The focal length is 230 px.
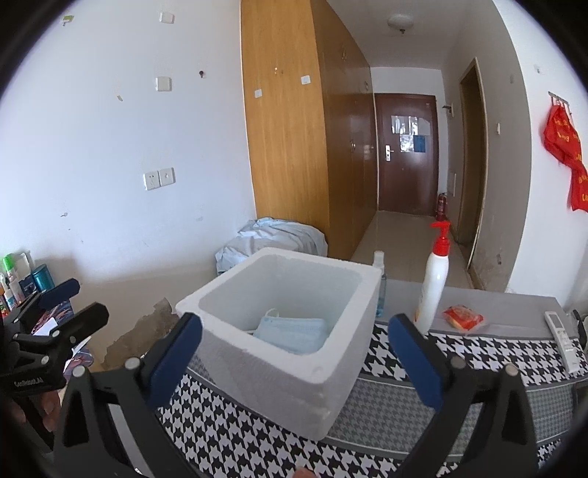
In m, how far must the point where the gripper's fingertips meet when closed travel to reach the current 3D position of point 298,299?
0.20

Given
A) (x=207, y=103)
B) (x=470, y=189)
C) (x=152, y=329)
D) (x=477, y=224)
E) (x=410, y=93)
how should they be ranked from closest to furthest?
1. (x=152, y=329)
2. (x=207, y=103)
3. (x=477, y=224)
4. (x=470, y=189)
5. (x=410, y=93)

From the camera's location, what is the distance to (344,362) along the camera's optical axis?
16.2cm

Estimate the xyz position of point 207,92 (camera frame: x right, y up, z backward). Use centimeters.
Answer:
(-53.3, 97.0, -106.3)

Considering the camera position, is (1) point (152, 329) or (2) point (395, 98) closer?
(1) point (152, 329)

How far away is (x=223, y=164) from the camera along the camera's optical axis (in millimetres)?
1330

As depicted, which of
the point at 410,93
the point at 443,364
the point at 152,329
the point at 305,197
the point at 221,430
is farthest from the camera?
the point at 410,93

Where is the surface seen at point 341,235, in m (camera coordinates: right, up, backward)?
(0.385, 0.117, -1.794)

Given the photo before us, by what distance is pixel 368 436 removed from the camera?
19.7 centimetres

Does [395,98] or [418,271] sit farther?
[395,98]

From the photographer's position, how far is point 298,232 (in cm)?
144.2

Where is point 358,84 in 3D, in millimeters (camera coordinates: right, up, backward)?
(712, 1852, -1939)

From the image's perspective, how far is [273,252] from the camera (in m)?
0.33

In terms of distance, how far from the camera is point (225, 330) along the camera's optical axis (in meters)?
0.18

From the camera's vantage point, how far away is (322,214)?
147.9 cm

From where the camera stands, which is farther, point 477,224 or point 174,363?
point 477,224

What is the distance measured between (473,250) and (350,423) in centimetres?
216.6

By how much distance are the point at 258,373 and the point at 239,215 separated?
147.3 cm

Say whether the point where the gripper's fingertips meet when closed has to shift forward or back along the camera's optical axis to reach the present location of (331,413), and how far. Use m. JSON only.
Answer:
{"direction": "forward", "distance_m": 0.052}

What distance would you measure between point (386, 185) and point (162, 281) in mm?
3514

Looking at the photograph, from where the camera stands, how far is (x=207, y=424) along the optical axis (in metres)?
0.22

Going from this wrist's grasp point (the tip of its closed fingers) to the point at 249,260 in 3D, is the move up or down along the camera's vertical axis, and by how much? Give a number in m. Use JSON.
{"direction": "up", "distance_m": 0.023}

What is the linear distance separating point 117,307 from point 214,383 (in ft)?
2.96

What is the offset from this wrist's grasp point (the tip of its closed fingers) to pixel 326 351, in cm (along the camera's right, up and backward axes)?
(2.3, -4.0, -2.9)

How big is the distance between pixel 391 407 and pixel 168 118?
1.38 meters

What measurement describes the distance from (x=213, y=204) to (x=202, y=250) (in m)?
0.29

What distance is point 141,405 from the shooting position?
0.04 meters
